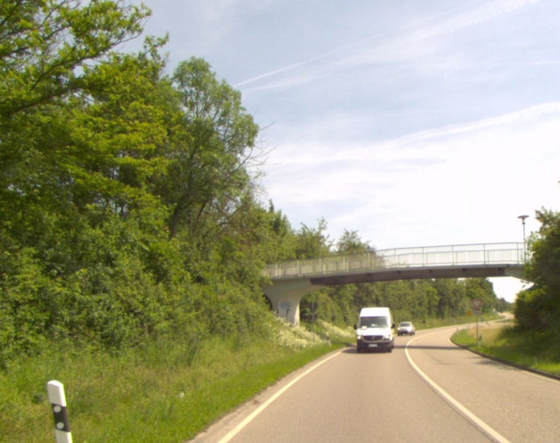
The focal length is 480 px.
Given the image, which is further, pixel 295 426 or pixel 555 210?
pixel 555 210

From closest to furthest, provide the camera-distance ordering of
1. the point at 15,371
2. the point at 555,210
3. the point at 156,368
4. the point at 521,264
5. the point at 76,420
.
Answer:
1. the point at 76,420
2. the point at 15,371
3. the point at 156,368
4. the point at 555,210
5. the point at 521,264

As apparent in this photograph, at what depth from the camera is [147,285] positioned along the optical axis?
47.4 feet

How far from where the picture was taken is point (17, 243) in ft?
37.3

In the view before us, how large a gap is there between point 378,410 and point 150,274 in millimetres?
10833

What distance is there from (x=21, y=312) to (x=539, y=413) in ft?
31.7

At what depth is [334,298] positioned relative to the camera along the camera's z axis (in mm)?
53137

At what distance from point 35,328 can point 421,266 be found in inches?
1014

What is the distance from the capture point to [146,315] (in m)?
13.5

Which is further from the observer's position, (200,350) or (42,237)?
(200,350)

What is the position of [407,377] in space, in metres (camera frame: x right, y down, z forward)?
(3.73, 4.50, 13.12)

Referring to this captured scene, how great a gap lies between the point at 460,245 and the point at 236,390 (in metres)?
23.0

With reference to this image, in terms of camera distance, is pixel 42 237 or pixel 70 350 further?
pixel 42 237

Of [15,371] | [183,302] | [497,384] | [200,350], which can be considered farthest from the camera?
[183,302]

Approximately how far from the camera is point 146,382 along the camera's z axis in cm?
1044

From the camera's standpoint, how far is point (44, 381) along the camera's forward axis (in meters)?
7.84

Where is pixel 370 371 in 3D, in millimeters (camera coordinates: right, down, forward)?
(3066, 4977, 15291)

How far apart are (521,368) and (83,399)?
1352 centimetres

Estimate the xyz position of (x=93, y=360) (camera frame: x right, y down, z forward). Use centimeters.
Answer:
(-408, 311, 1087)

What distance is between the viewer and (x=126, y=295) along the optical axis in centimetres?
1304

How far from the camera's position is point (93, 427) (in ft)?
25.2

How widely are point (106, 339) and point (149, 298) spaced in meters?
2.44

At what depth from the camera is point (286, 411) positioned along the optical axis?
9.01 metres
